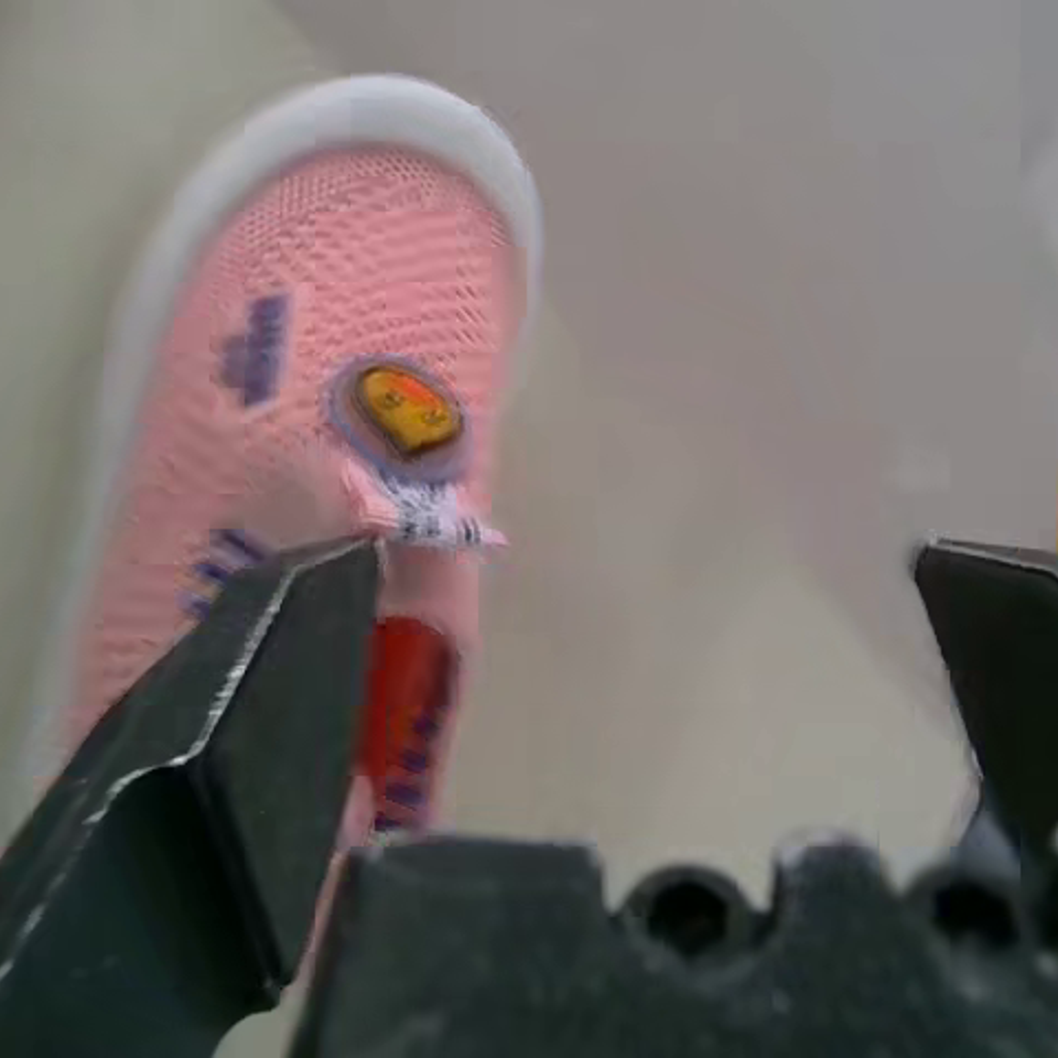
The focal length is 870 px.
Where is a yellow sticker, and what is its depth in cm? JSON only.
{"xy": [417, 419], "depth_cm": 15.4}
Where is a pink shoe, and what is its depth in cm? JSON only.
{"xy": [320, 320], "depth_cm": 14.9}
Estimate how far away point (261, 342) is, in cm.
14.5
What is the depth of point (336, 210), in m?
0.158
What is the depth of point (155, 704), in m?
0.063
